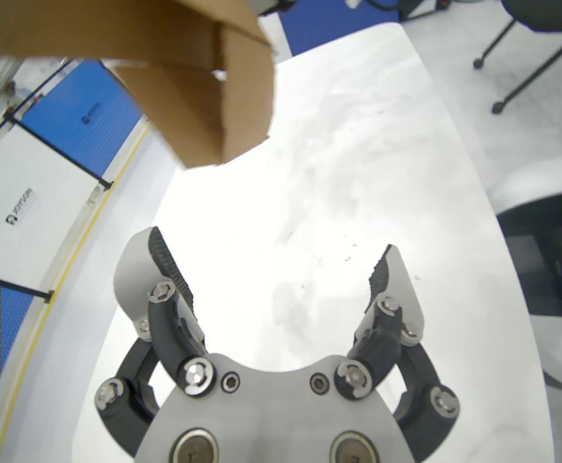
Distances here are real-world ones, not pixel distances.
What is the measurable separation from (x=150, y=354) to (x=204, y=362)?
3.8cm

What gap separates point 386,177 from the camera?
0.291 meters

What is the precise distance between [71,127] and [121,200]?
43.85 inches

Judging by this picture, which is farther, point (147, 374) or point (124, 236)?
point (124, 236)

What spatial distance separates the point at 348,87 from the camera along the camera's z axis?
0.422 metres

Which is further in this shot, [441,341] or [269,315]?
[269,315]

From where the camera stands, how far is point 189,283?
35.5cm

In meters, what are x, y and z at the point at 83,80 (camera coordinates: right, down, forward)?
(-2.406, -1.992, 2.420)

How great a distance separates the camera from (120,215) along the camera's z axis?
2.180m

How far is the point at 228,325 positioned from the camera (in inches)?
11.29

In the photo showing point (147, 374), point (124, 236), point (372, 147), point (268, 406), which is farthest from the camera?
point (124, 236)

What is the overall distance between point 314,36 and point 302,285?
5.097 feet

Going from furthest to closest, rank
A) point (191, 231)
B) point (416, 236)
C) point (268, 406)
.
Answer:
point (191, 231), point (416, 236), point (268, 406)

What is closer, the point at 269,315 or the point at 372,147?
the point at 269,315

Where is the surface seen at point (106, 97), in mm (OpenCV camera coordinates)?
(-2283, -1920, 2696)

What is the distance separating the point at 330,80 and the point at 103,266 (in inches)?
89.30

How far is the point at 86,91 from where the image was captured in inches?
96.70

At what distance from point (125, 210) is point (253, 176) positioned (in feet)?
7.732

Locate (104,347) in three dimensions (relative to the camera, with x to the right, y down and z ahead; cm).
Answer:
(-31.0, 20.2, 36.6)

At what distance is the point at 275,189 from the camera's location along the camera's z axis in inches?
14.64

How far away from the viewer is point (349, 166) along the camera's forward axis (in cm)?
32.8

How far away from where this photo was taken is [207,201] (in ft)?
1.449

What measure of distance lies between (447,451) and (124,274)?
269 millimetres
